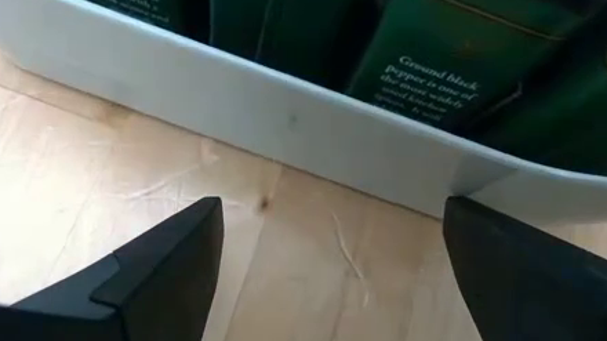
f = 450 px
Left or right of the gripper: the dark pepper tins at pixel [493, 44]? Right
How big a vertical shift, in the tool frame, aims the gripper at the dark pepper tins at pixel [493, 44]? Up 4.6 cm
